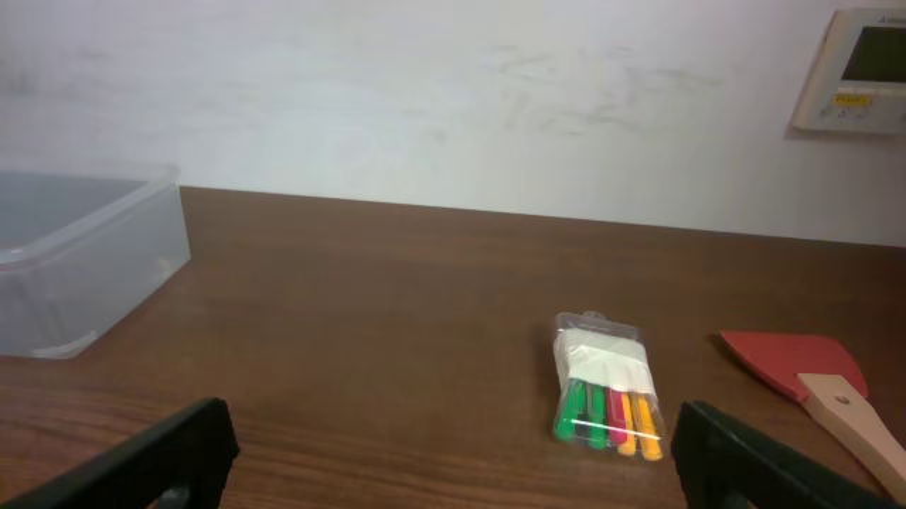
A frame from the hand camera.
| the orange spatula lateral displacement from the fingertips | 11 inches to the right. |
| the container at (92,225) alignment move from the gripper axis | 10 inches to the left and 2 inches down. |
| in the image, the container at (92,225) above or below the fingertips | Above. |
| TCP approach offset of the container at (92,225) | 9 inches. |
